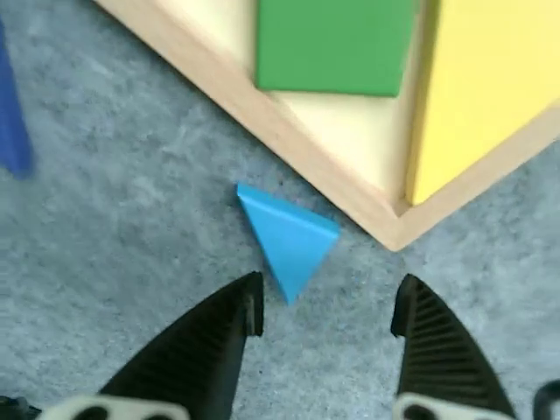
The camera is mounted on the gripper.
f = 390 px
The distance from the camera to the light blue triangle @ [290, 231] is 0.118 m.
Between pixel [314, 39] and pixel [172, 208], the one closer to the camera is pixel [314, 39].
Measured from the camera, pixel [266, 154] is 0.116 m away.
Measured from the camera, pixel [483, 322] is 0.148 m away.
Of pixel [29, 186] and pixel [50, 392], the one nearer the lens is pixel [29, 186].
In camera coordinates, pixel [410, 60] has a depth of 0.095 m.
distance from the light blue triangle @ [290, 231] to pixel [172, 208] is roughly 0.039 m
